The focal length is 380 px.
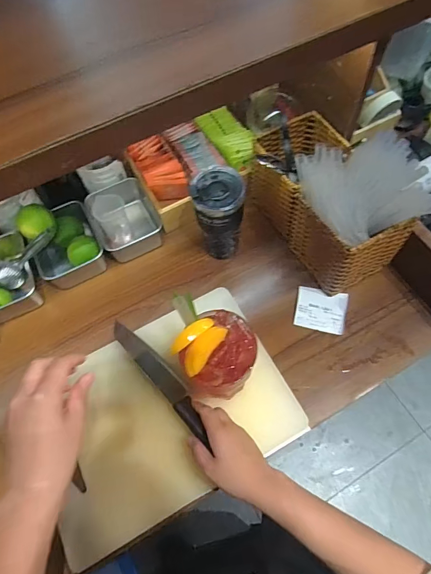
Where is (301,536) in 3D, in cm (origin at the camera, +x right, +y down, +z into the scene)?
(8.9, 25.8, 40.1)

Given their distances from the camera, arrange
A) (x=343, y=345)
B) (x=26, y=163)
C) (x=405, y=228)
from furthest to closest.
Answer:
(x=343, y=345) → (x=405, y=228) → (x=26, y=163)

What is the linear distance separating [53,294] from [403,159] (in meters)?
0.567

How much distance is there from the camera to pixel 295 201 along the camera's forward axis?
0.546m

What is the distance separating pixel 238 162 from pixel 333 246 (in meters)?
0.244

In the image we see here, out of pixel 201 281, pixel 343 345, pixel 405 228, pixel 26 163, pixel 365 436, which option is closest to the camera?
pixel 26 163

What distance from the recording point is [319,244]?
1.795ft

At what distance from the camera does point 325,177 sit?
1.561ft

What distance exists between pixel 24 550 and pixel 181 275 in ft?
1.440

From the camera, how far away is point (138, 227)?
28.19 inches

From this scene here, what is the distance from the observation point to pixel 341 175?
0.466 meters

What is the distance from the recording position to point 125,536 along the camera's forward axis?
49.3 centimetres

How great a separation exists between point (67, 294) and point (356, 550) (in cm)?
53.0

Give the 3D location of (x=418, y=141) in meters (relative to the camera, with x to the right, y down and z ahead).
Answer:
(0.351, -0.252, 0.637)

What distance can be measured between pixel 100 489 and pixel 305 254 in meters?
0.450

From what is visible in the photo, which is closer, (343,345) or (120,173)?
(343,345)

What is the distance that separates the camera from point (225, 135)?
2.271 feet

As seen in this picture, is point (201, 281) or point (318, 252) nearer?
point (318, 252)

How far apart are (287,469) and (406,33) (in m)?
1.226

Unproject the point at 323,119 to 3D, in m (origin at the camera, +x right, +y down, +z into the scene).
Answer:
(0.172, -0.268, 0.586)

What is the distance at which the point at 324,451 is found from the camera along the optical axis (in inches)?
48.84

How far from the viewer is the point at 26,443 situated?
30.7 centimetres

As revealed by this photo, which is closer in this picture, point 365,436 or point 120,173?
point 120,173
